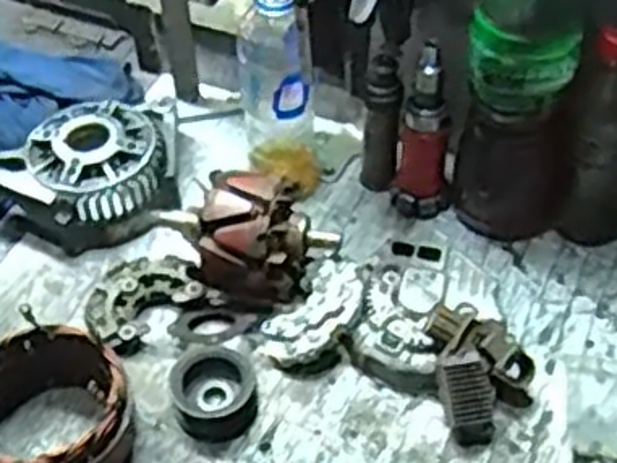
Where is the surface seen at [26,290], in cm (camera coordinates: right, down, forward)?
(-22.9, 4.8, 80.5)

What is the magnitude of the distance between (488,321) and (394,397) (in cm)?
8.7

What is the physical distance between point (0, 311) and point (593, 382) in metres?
0.454

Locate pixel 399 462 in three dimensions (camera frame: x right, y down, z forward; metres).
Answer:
(0.061, 0.157, 0.697)

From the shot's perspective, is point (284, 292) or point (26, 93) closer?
point (284, 292)

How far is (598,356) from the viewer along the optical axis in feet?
2.456

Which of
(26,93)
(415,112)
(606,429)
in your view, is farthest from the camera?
(26,93)

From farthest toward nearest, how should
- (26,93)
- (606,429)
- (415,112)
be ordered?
(26,93)
(415,112)
(606,429)

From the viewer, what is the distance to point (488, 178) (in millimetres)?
788

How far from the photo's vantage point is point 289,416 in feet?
2.369

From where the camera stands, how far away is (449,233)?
2.718ft

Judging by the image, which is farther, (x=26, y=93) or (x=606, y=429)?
(x=26, y=93)

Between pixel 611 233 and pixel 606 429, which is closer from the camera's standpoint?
pixel 606 429

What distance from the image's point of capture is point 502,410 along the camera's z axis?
72.1 cm

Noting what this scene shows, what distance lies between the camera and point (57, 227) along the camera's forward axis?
2.649 feet

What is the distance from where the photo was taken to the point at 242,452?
70.4 centimetres

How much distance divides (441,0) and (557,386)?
295 millimetres

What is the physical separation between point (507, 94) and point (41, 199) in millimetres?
374

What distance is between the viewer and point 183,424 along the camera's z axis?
2.351ft

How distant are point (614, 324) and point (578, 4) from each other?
23.9cm

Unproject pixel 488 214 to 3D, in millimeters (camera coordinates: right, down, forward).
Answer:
(143, -14, 810)

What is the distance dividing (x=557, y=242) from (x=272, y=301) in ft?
0.775

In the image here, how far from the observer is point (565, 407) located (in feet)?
2.342
